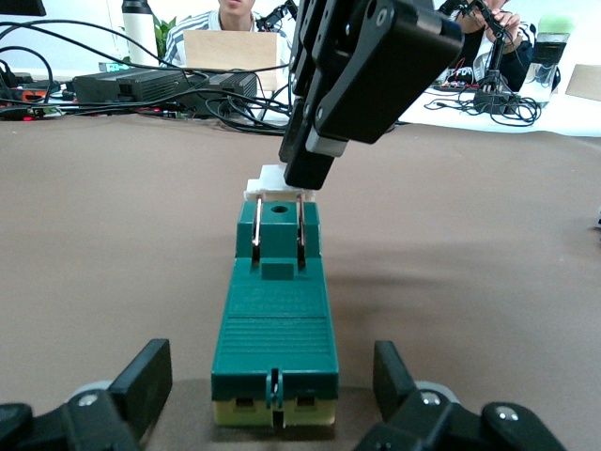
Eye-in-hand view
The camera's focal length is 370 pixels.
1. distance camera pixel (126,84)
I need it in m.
The camera is 0.632 metres from pixel (126,84).
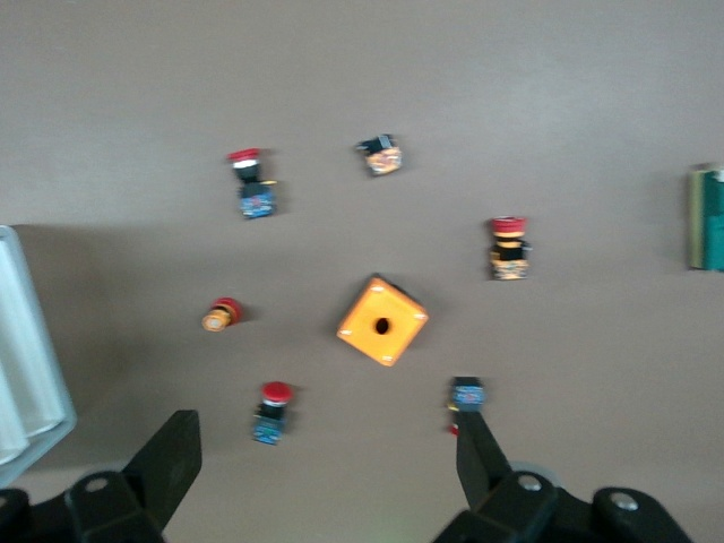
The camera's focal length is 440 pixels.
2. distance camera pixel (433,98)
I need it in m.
The camera is 0.509 metres from pixel (433,98).
